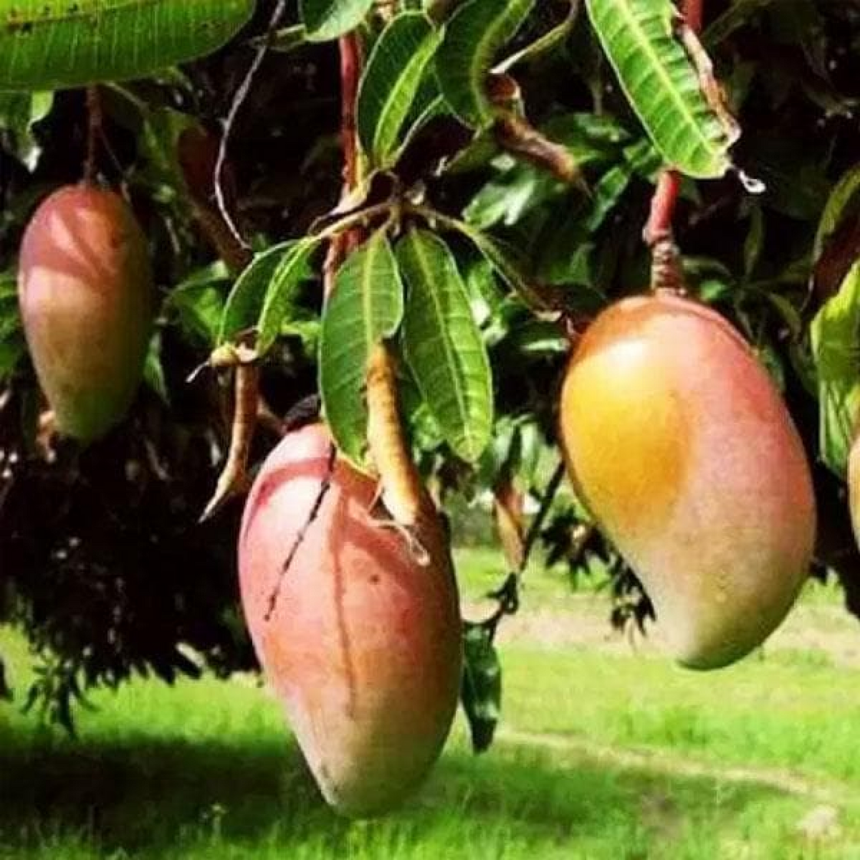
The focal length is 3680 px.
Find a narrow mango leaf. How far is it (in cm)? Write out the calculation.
Pixel: (444, 345)
Opposite edges: (415, 230), (474, 460)
Size in the image = sqrt((474 - 415)**2 + (460 - 230)**2) = 237 px
True size ~ 8.3 cm
Depth = focal length * true size / size in the image = 3680 * 8.3 / 237 = 128.9 cm
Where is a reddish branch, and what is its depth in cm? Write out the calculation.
Pixel: (348, 152)
Opposite edges: (328, 296), (353, 33)
Size in the image = sqrt((353 - 328)**2 + (296 - 33)**2) = 264 px
True size ~ 9.1 cm
Depth = focal length * true size / size in the image = 3680 * 9.1 / 264 = 126.8 cm
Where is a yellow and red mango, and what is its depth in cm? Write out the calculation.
Pixel: (349, 624)
Opposite edges: (294, 435), (401, 800)
Size in the image = sqrt((401 - 294)**2 + (800 - 435)**2) = 380 px
True size ~ 12.4 cm
Depth = focal length * true size / size in the image = 3680 * 12.4 / 380 = 120.1 cm
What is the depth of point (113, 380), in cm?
155.3
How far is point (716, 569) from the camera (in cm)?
116.0
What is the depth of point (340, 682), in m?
1.192
